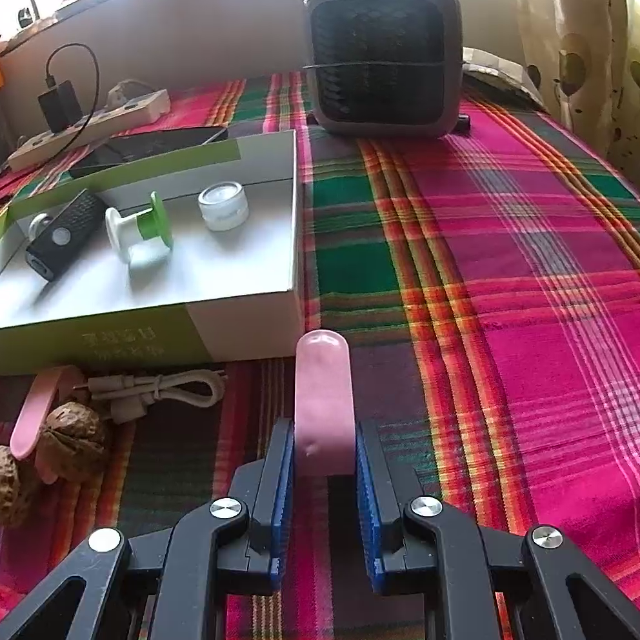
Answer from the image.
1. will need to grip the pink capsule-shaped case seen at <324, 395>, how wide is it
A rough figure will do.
Approximately 2 cm
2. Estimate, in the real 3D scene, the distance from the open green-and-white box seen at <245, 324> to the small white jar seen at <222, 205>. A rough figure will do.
Approximately 10 cm
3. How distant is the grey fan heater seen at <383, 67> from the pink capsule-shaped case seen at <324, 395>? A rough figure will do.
Approximately 24 cm
